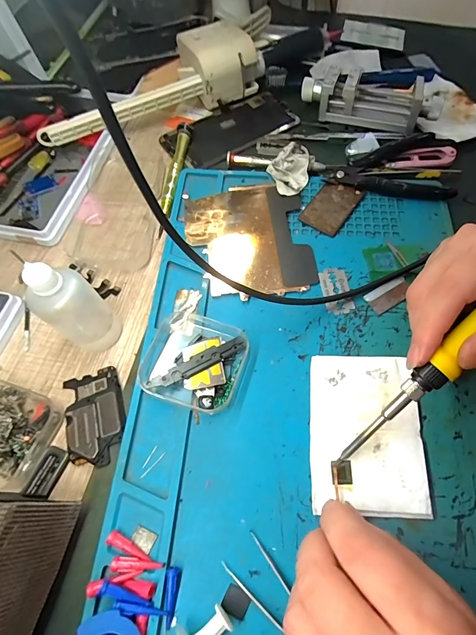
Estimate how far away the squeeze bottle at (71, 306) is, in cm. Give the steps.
Opposite edges: (23, 265), (120, 337)
Real size ≈ 7.9 cm
Size in pixels = √((120 − 23)² + (337 − 265)²) = 121 px
Focal length ≈ 340 px
Distance from the camera = focal length × real size / size in pixels = 340 × 7.9 / 121 = 22.2 cm
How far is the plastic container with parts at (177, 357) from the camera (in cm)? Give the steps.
Opposite edges: (148, 347), (239, 381)
Real size ≈ 6.8 cm
Size in pixels = √((239 − 148)² + (381 − 347)²) = 97 px
Distance from the camera = focal length × real size / size in pixels = 340 × 6.8 / 97 = 23.8 cm
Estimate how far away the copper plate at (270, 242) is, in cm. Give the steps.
Opposite edges: (194, 246), (310, 246)
Real size ≈ 9.8 cm
Size in pixels = 310 − 194 = 116 px
Distance from the camera = focal length × real size / size in pixels = 340 × 9.8 / 116 = 28.7 cm
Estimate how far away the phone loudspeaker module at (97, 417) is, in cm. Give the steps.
Opposite edges: (99, 369), (105, 465)
Real size ≈ 6.5 cm
Size in pixels = √((105 − 99)² + (465 − 369)²) = 96 px
Distance from the camera = focal length × real size / size in pixels = 340 × 6.5 / 96 = 23.0 cm
